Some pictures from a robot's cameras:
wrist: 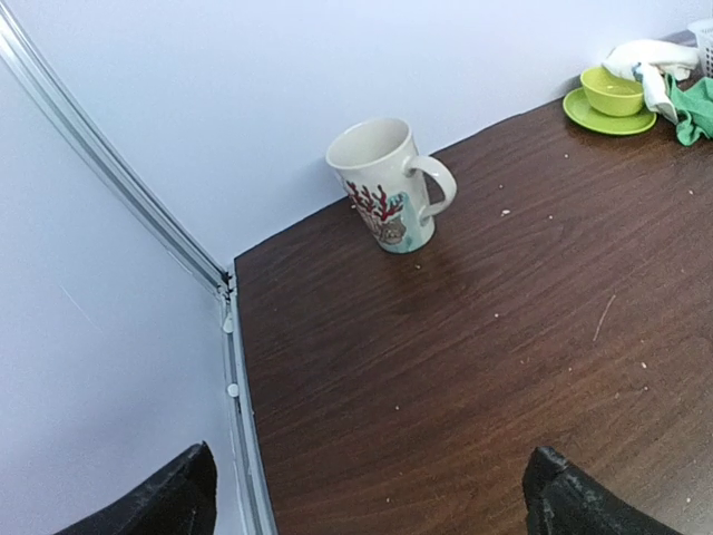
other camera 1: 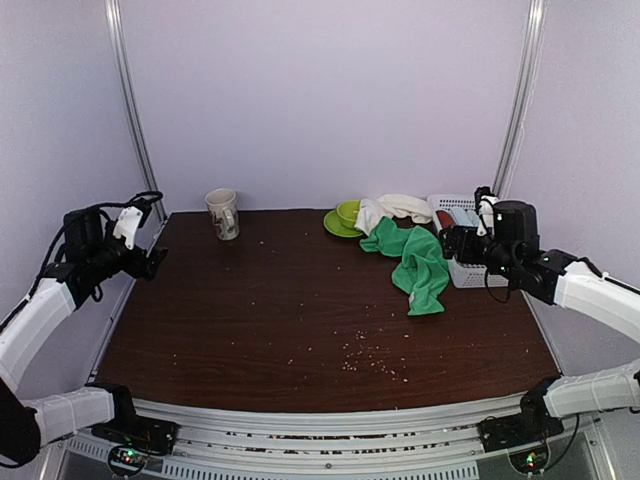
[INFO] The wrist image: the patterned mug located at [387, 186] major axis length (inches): 6
